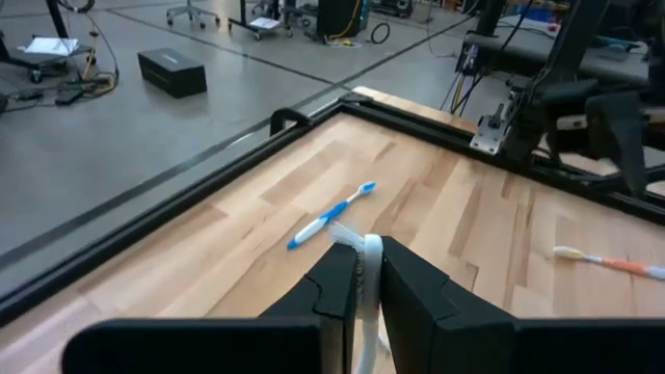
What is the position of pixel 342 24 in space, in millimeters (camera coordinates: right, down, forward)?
(84, -2012, 4071)

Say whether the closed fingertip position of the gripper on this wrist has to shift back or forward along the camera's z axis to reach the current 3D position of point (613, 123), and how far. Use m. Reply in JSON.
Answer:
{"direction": "forward", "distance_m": 0.122}

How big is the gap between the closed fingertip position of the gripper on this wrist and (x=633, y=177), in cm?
20.8

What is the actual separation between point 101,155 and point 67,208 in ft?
1.466

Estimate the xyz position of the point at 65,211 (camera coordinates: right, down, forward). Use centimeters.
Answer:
(-123.7, 9.8, 152.8)

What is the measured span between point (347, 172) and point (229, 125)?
194.7 cm

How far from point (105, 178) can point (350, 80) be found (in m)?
2.237

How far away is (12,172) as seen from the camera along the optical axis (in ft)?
5.547

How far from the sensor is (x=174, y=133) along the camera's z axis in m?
2.152

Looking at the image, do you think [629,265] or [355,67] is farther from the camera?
[355,67]

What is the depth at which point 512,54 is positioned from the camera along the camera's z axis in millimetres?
826

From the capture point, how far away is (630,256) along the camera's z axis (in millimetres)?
473

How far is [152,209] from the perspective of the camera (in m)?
0.405

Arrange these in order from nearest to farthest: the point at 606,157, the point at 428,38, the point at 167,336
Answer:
1. the point at 167,336
2. the point at 606,157
3. the point at 428,38

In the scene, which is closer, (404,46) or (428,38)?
(404,46)

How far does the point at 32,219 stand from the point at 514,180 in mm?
1877

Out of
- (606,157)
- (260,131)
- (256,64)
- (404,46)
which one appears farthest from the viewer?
(404,46)

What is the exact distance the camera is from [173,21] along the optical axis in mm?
4149

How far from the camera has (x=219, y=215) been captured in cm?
44.1

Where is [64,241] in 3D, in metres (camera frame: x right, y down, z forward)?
(-1.131, 0.216, 1.391)

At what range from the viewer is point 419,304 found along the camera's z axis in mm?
66

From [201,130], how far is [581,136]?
7.389 ft

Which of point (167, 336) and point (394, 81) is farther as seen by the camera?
point (394, 81)

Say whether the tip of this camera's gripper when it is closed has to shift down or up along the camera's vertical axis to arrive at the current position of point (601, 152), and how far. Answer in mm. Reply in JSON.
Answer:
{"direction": "up", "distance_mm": 48}

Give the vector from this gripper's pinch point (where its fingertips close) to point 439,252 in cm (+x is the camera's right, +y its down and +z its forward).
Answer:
(12.4, 6.2, 32.5)

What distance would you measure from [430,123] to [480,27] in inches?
15.18

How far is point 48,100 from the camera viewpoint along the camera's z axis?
7.463 feet
